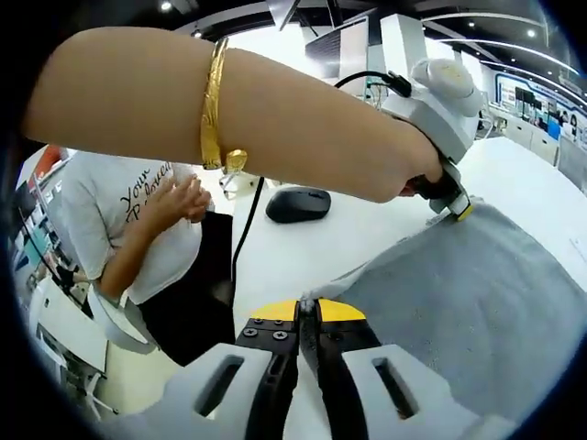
A string stretched from the white shirt at (174,260) to the computer mouse at (298,203) would measure 37 centimeters.
The distance from the camera to the computer mouse at (298,203) is 28 centimeters.
The z-distance from the camera to the white shirt at (174,260) is 41 centimeters.
The depth of the spot at pixel (394,69) is 302 centimeters.
The distance from the camera to the spot at pixel (405,149) is 10 centimeters.
The actual distance between the spot at pixel (215,152) and the spot at pixel (405,149) is close to 10 centimeters.
The depth of the spot at pixel (429,110) is 10 centimeters.
From the look of it, the spot at pixel (271,123) is 7 centimeters from the camera.
